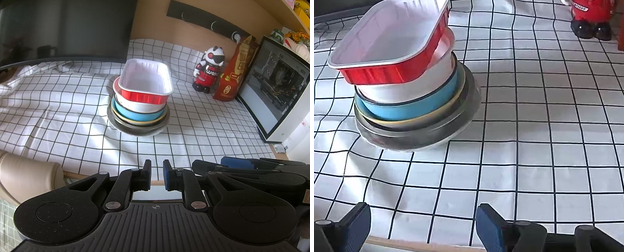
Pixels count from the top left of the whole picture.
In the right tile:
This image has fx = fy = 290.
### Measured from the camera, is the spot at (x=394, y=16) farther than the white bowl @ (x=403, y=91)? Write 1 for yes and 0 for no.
1

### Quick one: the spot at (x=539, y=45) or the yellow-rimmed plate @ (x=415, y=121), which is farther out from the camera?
The spot at (x=539, y=45).

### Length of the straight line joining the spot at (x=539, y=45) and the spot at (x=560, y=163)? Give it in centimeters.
Approximately 28.5 cm.

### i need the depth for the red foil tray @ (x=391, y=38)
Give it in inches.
Approximately 14.9 in.

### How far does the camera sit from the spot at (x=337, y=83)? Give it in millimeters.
Approximately 496 mm.

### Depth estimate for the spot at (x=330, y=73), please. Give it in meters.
Approximately 0.510 m.

